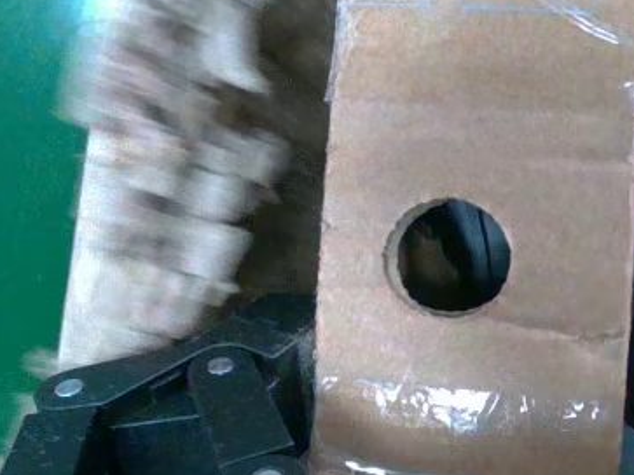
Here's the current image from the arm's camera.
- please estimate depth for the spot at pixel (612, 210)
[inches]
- 4.6in
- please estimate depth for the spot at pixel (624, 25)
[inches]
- 4.6in
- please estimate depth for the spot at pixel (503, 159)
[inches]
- 4.8in
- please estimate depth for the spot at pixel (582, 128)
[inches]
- 4.7in
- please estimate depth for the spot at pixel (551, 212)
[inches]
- 4.7in
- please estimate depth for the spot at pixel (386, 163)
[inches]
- 5.1in
